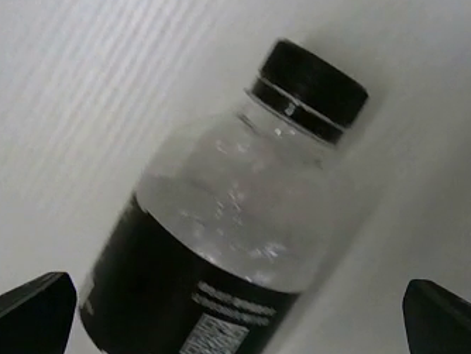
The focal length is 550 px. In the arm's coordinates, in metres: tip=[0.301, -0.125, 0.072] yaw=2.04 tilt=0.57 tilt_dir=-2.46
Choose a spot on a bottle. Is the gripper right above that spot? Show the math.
Bottle: pixel (219, 241)
Going straight down, the gripper lands at: (242, 283)
Error right in the picture: about -0.006 m
Error up in the picture: about 0.012 m
Picture right, in the arm's axes = (cos(yaw), sin(yaw)) = (cos(2.04), sin(2.04)) = (-0.452, 0.892)
Picture up, in the arm's axes = (-sin(yaw), cos(yaw)) = (-0.892, -0.452)
Move = error right * picture right + error up * picture up = -0.006 * (-0.452, 0.892) + 0.012 * (-0.892, -0.452) = (-0.008, -0.011) m
New position = tip + move = (0.301, -0.125) + (-0.008, -0.011) = (0.293, -0.136) m
Distance to move = sqrt((-0.008)^2 + (-0.011)^2) = 0.014 m
Lined up (within 0.02 m)? 0.014 < 0.02, so yes
